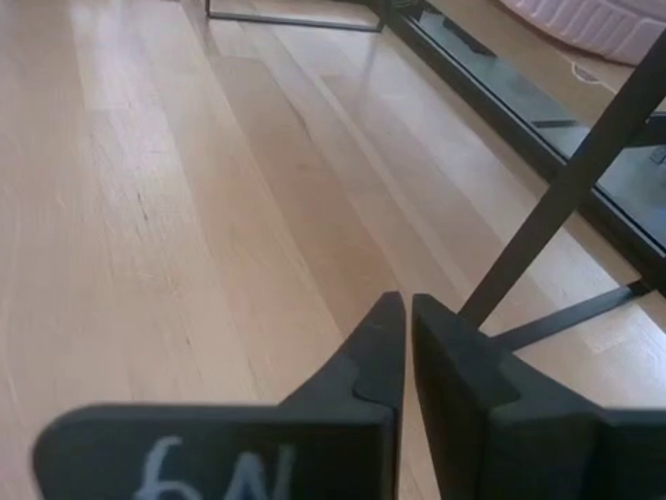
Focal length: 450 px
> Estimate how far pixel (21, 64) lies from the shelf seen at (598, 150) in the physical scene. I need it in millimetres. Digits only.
355
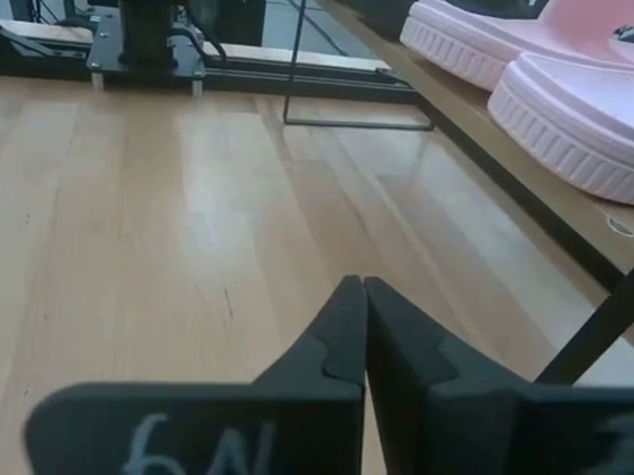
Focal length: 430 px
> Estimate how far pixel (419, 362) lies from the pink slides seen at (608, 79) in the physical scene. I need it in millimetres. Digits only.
188
